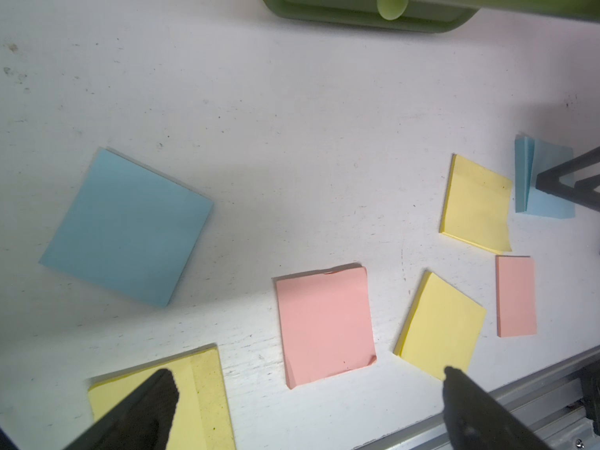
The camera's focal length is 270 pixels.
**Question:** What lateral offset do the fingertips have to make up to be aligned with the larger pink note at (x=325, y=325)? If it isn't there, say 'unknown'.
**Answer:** Roughly 0.9 cm to the right.

